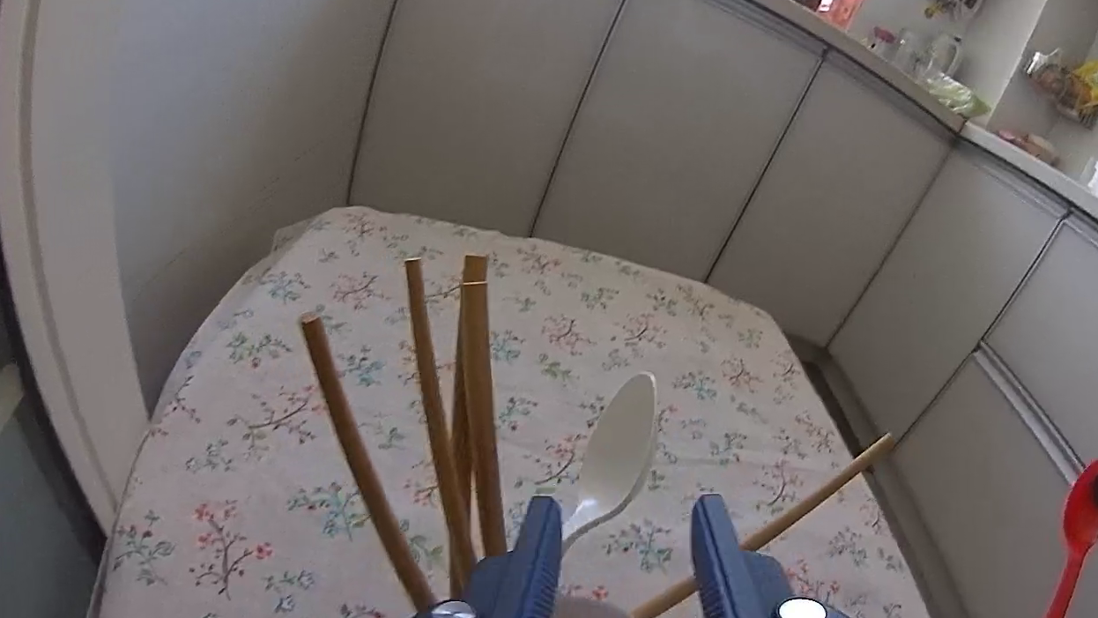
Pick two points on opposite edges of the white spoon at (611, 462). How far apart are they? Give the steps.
Actual span: about 2.4 cm
Edges: (586, 447), (643, 481)
Apparent span = sqrt((643 - 586)^2 + (481 - 447)^2) = 66 px
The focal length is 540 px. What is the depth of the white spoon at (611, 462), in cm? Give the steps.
Distance from the camera = focal length * actual span / apparent span = 540 * 2.4 / 66 = 19.6 cm
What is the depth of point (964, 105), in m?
1.109
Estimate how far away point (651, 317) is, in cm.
60.5
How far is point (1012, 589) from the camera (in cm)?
70.9
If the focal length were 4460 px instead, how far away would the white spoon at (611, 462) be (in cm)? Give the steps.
Distance from the camera = focal length * actual span / apparent span = 4460 * 2.4 / 66 = 162.2 cm
